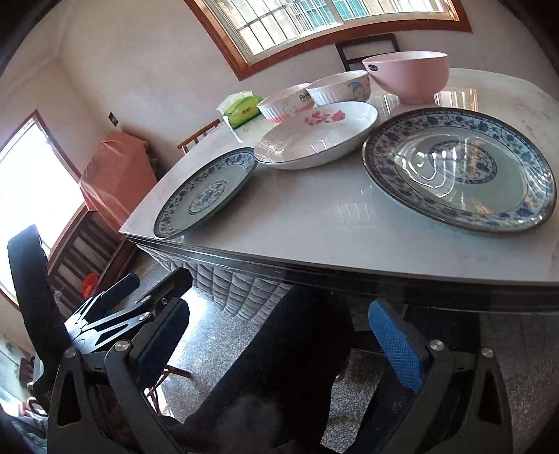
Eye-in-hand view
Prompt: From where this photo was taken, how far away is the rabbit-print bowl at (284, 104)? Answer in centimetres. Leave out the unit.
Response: 33.1

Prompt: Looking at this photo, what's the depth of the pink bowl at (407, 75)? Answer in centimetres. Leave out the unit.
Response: 19.4

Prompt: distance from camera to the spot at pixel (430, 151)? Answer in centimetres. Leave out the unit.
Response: 15.3

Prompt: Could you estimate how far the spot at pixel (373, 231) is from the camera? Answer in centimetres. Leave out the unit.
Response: 13.7

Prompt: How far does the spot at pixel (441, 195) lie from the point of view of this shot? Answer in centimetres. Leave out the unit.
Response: 12.2

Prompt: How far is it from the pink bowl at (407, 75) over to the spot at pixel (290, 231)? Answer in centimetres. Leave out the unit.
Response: 27.8

